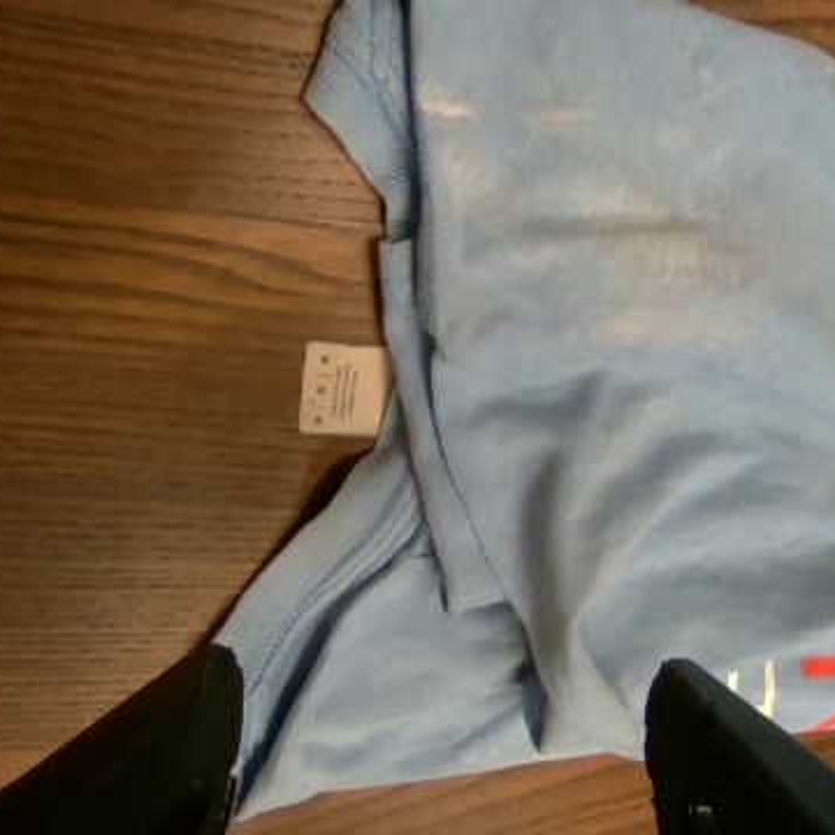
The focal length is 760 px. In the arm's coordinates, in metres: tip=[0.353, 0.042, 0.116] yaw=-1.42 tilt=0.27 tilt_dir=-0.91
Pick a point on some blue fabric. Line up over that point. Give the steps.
Blue fabric: pixel (785, 448)
Going straight down, the gripper lands at: (342, 401)
Offset right in the picture ≈ 0.146 m
Offset up in the picture ≈ -0.026 m
Picture right, in the arm's axes = (cos(yaw), sin(yaw)) = (cos(-1.42), sin(-1.42)) = (0.150, -0.989)
Picture up, in the arm's axes = (-sin(yaw), cos(yaw)) = (0.989, 0.150)
Move = offset right × picture right + offset up × picture up = 0.146 × (0.150, -0.989) + (-0.026) × (0.989, 0.150) = (-0.004, -0.148) m
Goal = tip + move = (0.353, 0.042) + (-0.004, -0.148) = (0.349, -0.106) m
Distance to move = √((-0.004)² + (-0.148)²) = 0.148 m
Lined up to begin with (within 0.02 m)? 0.148 ≥ 0.02, so no
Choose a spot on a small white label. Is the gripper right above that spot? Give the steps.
Small white label: pixel (346, 369)
Going straight down, the gripper lands at: (342, 401)
Offset right in the picture ≈ 0.001 m
Offset up in the picture ≈ 0.009 m
Picture right, in the arm's axes = (cos(yaw), sin(yaw)) = (cos(-1.42), sin(-1.42)) = (0.150, -0.989)
Picture up, in the arm's axes = (-sin(yaw), cos(yaw)) = (0.989, 0.150)
Move = offset right × picture right + offset up × picture up = 0.001 × (0.150, -0.989) + 0.009 × (0.989, 0.150) = (0.009, 0.000) m
Goal = tip + move = (0.353, 0.042) + (0.009, 0.000) = (0.362, 0.042) m
Distance to move = √(0.009² + 0.000²) = 0.009 m
Lined up (within 0.02 m)? 0.009 < 0.02, so yes
